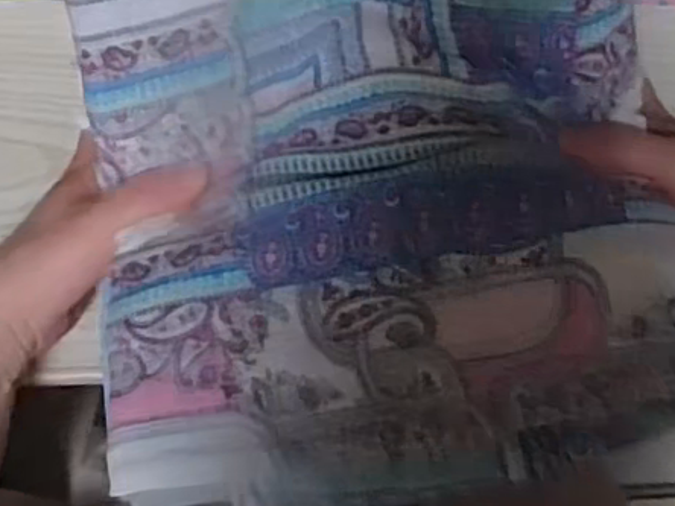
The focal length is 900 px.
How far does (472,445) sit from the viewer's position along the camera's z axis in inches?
13.57

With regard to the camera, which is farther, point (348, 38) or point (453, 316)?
point (348, 38)

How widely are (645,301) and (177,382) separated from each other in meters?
0.186

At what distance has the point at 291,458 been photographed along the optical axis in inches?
13.42

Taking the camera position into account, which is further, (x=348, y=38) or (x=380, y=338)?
(x=348, y=38)

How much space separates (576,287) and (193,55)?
187mm

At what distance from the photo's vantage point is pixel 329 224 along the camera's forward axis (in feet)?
1.177

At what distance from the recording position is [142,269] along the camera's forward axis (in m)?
0.376

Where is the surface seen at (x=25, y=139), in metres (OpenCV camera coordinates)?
(-0.170, -0.063, 0.499)

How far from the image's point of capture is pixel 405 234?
0.352 meters

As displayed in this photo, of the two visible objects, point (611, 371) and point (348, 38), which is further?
point (348, 38)

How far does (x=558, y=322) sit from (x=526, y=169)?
64 millimetres

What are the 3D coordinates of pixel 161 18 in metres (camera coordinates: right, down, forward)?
(-0.073, -0.098, 0.377)

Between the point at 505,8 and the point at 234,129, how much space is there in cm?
12.9

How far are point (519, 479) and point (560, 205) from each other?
0.108 metres

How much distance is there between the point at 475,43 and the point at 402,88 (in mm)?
38

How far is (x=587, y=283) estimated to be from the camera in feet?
1.139

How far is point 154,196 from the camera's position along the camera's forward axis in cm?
40.6

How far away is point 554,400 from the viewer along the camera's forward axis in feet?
1.128

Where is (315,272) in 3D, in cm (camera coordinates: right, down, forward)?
(-0.8, 0.7, 35.2)

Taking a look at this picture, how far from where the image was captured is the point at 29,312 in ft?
1.351
